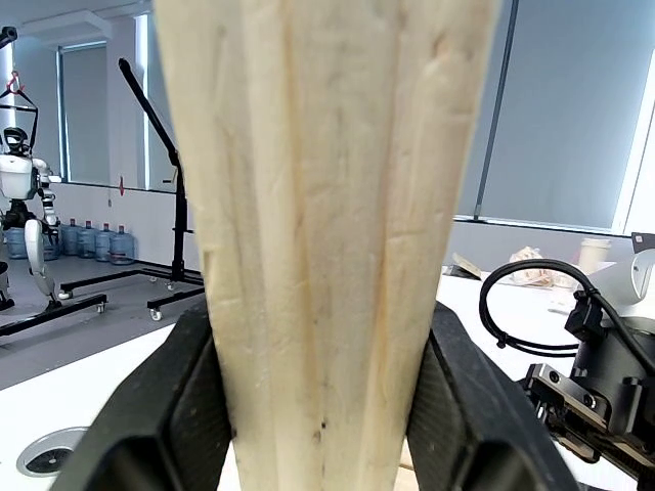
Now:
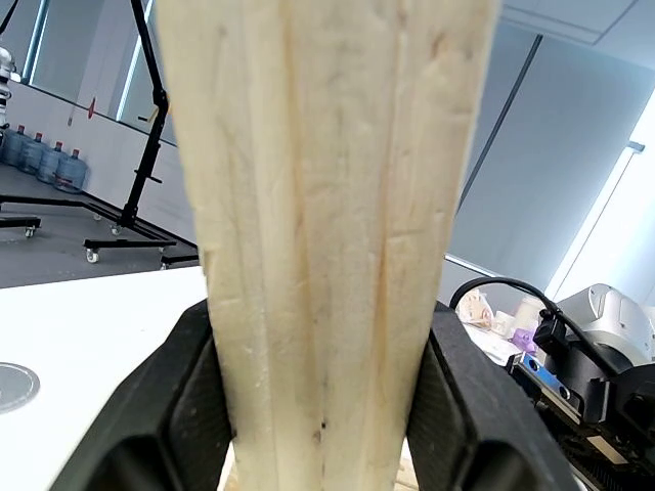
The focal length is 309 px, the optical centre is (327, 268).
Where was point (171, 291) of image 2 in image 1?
hidden
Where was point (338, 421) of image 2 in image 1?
moved
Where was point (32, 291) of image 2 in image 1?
[90, 360]
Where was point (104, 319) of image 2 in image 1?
hidden
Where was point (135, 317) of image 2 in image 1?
hidden
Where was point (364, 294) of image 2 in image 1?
moved
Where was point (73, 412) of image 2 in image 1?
hidden
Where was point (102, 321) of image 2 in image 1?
hidden
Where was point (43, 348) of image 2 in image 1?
hidden
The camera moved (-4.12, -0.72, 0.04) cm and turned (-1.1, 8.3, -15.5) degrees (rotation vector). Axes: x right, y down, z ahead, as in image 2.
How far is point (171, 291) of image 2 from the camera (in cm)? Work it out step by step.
Match in image 1: hidden, so can't triangulate
Estimated depth ≈ 47.1 cm
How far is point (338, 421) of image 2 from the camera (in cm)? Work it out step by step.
Match in image 1: it moved, so can't triangulate
Estimated depth ≈ 6.8 cm
